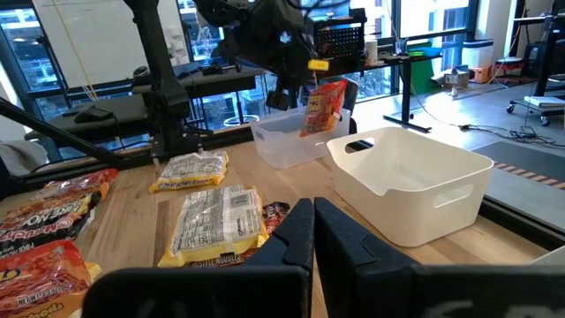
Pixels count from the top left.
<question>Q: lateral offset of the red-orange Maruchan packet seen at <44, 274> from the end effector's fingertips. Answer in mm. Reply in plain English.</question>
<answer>I'd say 241 mm left.</answer>
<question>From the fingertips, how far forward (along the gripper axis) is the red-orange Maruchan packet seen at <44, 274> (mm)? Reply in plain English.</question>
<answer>116 mm.</answer>
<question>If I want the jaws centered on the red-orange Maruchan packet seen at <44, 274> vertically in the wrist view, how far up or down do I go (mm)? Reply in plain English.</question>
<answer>Move 140 mm down.</answer>
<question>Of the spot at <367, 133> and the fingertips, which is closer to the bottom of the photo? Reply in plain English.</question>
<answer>The fingertips are nearer the bottom of the photo than the spot at <367, 133>.</answer>
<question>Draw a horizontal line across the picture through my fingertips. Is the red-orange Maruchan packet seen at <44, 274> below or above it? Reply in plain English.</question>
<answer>The red-orange Maruchan packet seen at <44, 274> appears below the fingertips in the picture.</answer>
